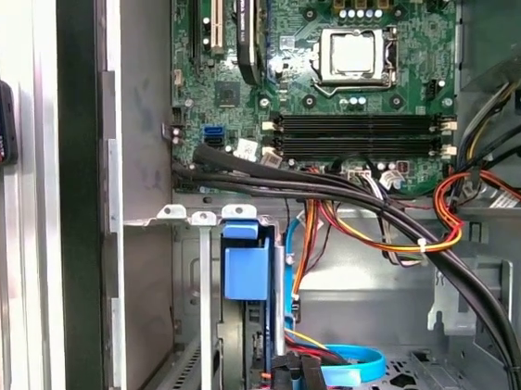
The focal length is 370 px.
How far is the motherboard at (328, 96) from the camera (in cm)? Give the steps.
Real span: about 24.5 cm
Opposite edges: (173, 95), (454, 97)
Span in the image = sqrt((454 - 173)^2 + (97 - 95)^2) = 281 px
Depth = focal length * real span / span in the image = 370 * 24.5 / 281 = 32.3 cm
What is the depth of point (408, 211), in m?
0.325
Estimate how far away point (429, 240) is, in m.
0.241
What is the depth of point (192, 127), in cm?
32.2
